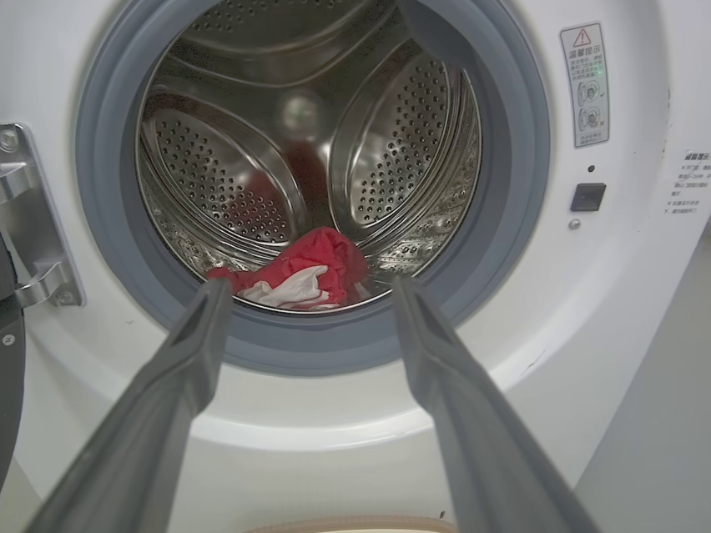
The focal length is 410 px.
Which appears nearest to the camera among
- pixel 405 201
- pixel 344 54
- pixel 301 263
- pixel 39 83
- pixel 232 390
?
pixel 39 83

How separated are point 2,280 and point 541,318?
423 millimetres

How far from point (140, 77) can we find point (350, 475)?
1.363 feet

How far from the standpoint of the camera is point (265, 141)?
655 mm

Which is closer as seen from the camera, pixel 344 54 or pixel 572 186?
pixel 572 186

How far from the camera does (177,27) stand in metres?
0.233

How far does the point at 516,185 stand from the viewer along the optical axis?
31.9 cm

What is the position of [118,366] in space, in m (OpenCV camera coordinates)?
(-0.215, 0.091, 0.353)

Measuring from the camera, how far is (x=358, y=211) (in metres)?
0.731

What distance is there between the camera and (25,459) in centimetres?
37.5

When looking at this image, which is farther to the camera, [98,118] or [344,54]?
[344,54]

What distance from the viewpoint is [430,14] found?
28.3 centimetres

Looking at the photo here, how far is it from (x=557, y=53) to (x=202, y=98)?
51.6 cm

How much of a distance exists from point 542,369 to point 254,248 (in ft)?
1.700

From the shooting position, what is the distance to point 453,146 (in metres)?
0.692

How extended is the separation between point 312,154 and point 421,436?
0.462 meters

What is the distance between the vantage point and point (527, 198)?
32.3cm

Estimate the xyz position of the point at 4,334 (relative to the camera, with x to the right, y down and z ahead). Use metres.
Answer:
(-0.237, 0.047, 0.253)

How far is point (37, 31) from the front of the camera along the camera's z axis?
0.227 m

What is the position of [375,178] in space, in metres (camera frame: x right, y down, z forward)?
(0.032, -0.151, 0.716)

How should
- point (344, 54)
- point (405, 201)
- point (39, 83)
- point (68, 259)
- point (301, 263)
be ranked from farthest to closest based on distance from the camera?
point (405, 201)
point (344, 54)
point (301, 263)
point (68, 259)
point (39, 83)

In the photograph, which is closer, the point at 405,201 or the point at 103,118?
the point at 103,118

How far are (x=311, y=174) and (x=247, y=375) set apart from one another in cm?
40.6
